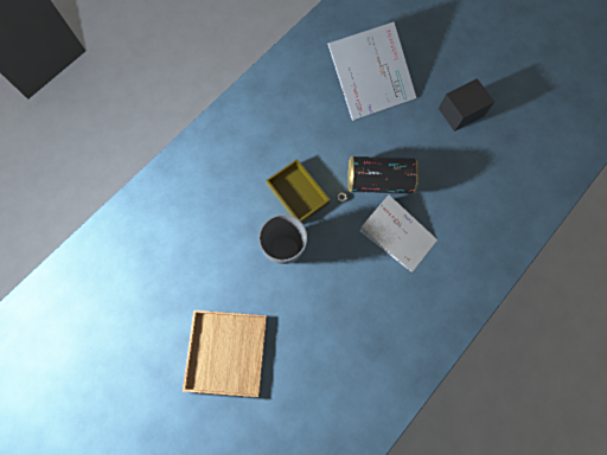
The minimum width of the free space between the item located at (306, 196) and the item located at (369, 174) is 4.0 cm.
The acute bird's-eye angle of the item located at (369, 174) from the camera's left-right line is 2°.
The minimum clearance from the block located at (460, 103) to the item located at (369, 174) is 12.2 cm.
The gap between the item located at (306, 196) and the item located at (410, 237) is 7.7 cm.
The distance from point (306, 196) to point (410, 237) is 20.8 cm.
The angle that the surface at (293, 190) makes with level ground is 0°.
